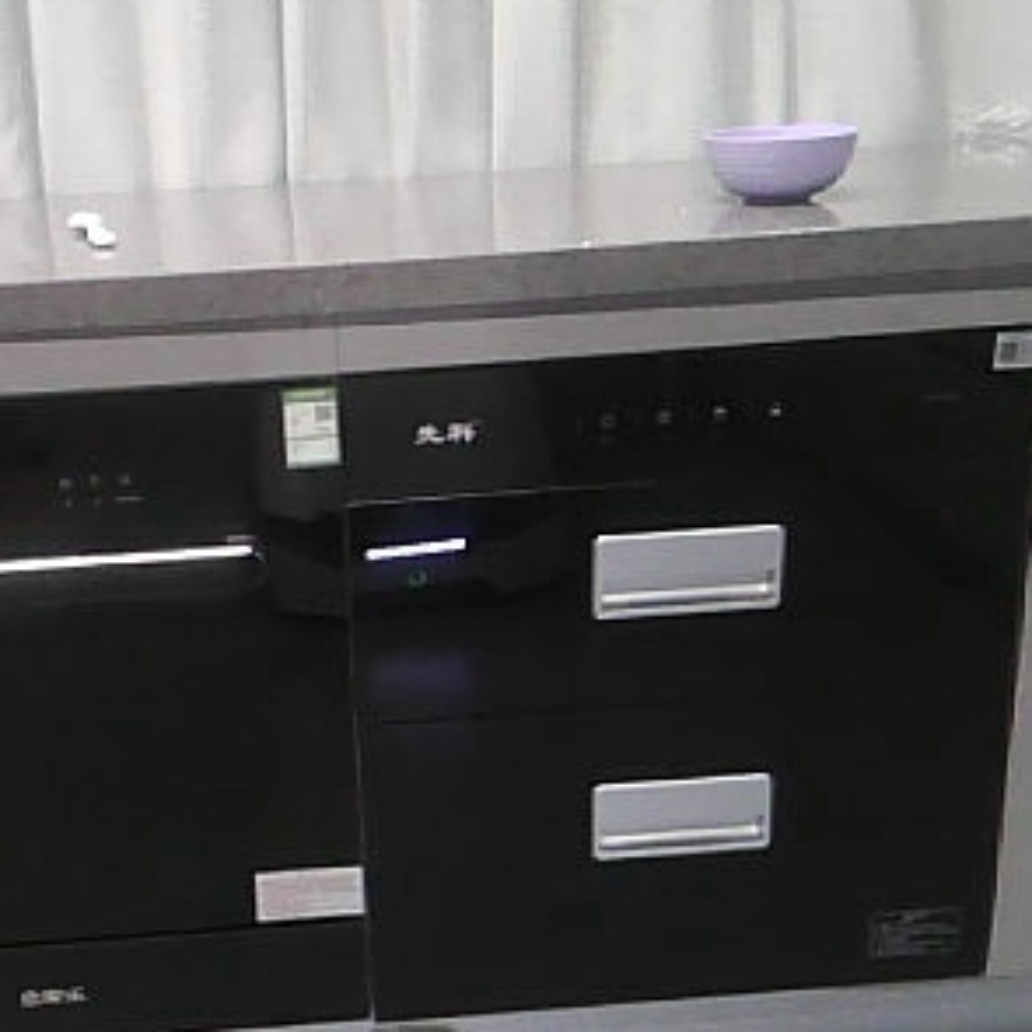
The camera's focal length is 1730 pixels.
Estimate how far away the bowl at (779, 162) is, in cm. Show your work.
Physical size ≈ 11.0 cm
Edge pixels: (711, 162), (844, 162)
Apparent size = 844 - 711 = 133 px
Depth = focal length × physical size / apparent size = 1730 × 11.0 / 133 = 143.1 cm
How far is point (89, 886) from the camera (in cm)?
155.5
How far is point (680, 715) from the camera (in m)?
1.534
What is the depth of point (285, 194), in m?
1.812
